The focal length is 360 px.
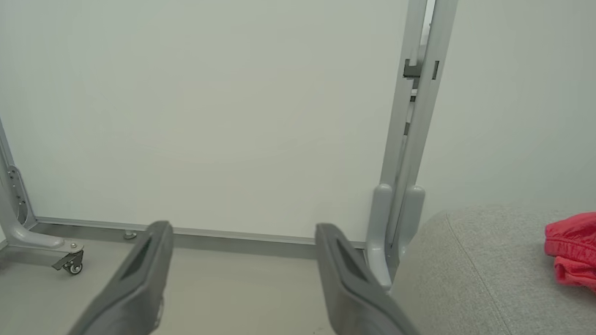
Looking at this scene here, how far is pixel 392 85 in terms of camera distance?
2.549 feet

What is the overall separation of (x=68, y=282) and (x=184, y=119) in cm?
50.1

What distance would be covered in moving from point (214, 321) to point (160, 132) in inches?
17.66

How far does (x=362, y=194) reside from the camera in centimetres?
85.9

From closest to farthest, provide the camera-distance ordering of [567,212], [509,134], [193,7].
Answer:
[567,212] → [193,7] → [509,134]

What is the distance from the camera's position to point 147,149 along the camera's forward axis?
0.833m

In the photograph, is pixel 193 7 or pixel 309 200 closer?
pixel 193 7

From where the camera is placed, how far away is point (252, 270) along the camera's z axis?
2.889ft

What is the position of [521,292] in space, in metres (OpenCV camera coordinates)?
(0.211, 0.120, 0.372)

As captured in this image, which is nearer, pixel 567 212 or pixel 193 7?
pixel 567 212

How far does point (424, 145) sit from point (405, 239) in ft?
0.717

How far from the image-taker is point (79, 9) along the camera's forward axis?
721 mm

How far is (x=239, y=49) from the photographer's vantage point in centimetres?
75.2

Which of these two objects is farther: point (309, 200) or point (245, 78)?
point (309, 200)

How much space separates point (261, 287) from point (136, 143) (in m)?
0.459

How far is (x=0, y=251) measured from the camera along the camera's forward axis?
0.837m

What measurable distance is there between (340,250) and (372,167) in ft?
2.468

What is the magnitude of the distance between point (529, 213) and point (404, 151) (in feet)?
1.135

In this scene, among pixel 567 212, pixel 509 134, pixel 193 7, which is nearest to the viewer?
pixel 567 212

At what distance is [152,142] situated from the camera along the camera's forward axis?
0.827 m

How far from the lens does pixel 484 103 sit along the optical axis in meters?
0.780

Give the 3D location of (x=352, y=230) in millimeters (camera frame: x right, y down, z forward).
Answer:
(128, 152, 893)

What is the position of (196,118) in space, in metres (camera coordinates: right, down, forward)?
(-0.229, -0.113, 0.805)
